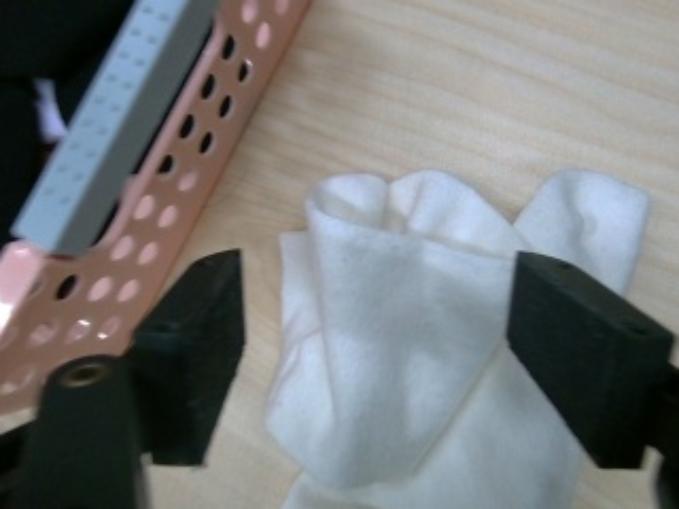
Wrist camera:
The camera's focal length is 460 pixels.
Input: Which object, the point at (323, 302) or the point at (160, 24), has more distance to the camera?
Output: point at (323, 302)
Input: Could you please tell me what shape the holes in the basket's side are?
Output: Round to oval
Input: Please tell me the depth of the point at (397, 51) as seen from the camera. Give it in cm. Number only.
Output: 18.1
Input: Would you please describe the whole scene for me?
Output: A crumpled, folded piece of white fabric lies on a light surface with a wood grain, between the dark jaws of a gripper. At the upper left is part of a pink basket with holes in its side and a light grey-blue piece along its edge, with dark contents behind it.
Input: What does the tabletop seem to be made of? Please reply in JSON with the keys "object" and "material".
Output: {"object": "tabletop", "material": "wood or wood-look laminate"}
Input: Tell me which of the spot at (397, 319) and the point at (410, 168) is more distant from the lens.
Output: point at (410, 168)
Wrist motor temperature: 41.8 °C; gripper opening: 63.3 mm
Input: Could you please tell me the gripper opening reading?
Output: 63.3 mm
